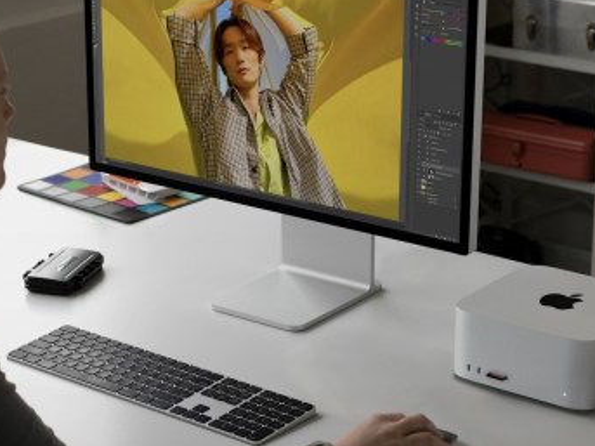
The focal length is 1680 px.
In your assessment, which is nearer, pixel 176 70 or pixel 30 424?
pixel 30 424

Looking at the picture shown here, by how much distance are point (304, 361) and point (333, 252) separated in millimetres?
250

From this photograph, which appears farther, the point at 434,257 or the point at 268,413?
the point at 434,257

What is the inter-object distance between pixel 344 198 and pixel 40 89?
1847mm

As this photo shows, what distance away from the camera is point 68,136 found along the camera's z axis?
397cm

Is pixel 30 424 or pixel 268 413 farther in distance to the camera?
pixel 268 413

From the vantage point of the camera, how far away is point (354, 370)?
2.06 m

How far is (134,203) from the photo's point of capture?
2.64m

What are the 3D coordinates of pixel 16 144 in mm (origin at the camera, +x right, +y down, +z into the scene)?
(-495, -138, 2943)

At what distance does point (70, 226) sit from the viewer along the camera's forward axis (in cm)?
256

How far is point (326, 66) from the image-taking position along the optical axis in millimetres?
2094

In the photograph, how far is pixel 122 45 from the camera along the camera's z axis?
2.31m

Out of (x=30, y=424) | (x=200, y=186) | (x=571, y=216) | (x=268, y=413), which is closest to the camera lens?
(x=30, y=424)

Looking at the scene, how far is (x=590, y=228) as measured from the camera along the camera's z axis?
4.45m

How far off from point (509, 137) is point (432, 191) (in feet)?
6.72

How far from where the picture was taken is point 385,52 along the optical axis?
2.04m

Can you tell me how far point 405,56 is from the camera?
6.65 ft

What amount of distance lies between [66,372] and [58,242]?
468 mm

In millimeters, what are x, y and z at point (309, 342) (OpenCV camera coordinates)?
(15, 153, 2146)

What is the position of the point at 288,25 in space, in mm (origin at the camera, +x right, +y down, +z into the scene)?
(-11, -248, 2114)

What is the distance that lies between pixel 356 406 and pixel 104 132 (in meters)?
0.64

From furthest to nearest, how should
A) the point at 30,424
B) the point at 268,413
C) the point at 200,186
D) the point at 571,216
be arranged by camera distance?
the point at 571,216 → the point at 200,186 → the point at 268,413 → the point at 30,424

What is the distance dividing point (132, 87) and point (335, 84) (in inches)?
14.0
